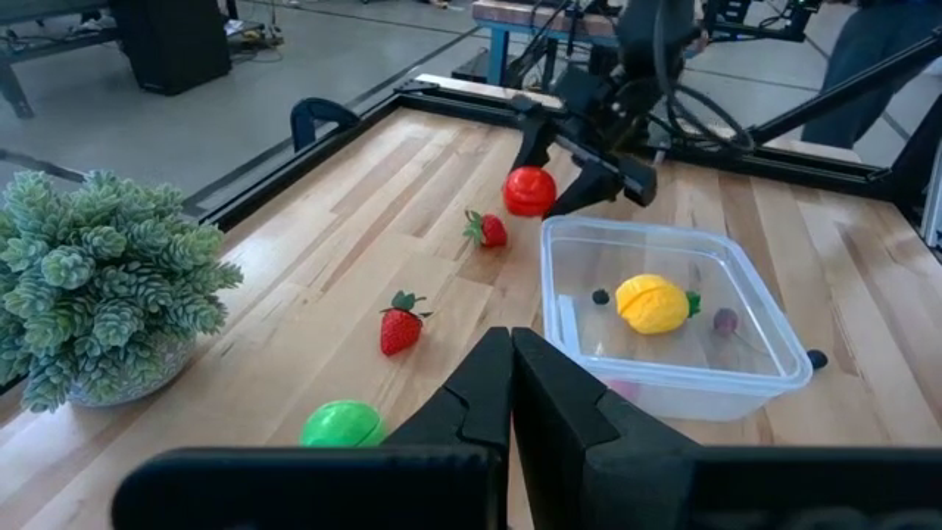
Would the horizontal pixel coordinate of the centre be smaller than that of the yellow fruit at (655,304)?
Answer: yes
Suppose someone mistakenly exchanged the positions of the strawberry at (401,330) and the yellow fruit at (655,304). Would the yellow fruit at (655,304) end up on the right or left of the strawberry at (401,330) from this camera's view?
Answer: left
